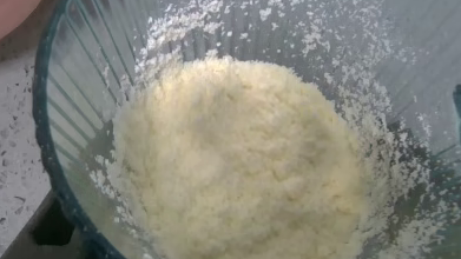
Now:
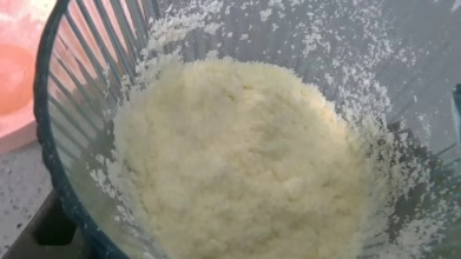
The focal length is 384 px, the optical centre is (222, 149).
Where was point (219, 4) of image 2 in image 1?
moved
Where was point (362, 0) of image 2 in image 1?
moved
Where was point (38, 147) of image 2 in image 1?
[11, 67]
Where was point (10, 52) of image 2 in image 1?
out of view
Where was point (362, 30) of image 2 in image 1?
moved
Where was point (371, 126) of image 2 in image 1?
moved
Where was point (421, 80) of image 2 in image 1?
moved
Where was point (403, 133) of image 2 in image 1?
moved
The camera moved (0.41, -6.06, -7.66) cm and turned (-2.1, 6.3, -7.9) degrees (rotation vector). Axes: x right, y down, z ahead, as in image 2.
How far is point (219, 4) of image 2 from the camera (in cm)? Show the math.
Same point in image 1: it moved, so can't triangulate
Estimated depth ≈ 11.8 cm
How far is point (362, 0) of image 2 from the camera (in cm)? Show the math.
Same point in image 1: it moved, so can't triangulate
Estimated depth ≈ 11.1 cm
